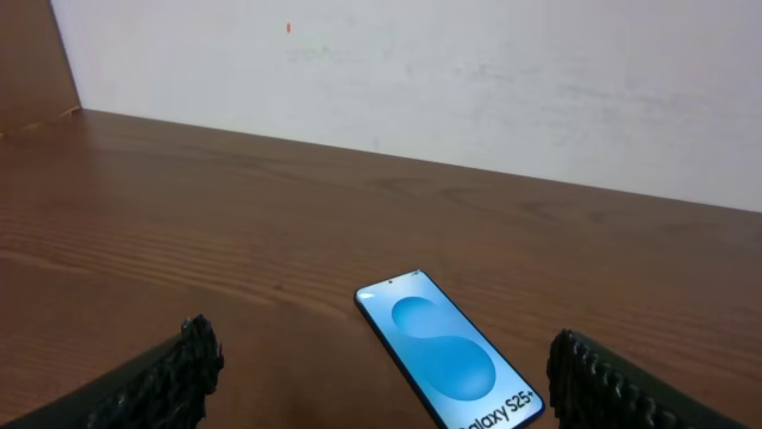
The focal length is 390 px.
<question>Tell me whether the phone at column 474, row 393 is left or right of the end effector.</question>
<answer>Right</answer>
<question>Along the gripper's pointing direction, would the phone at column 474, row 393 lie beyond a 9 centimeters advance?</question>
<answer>Yes</answer>
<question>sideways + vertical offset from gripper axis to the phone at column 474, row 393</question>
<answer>Right: 6.2 centimeters, then down: 15.4 centimeters</answer>
